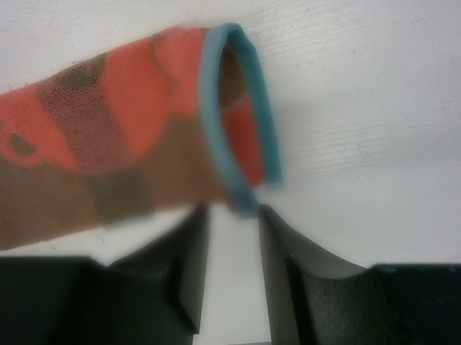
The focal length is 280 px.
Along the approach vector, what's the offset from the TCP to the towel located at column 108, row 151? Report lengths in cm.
Roughly 7.4 cm

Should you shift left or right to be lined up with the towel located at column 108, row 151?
Left

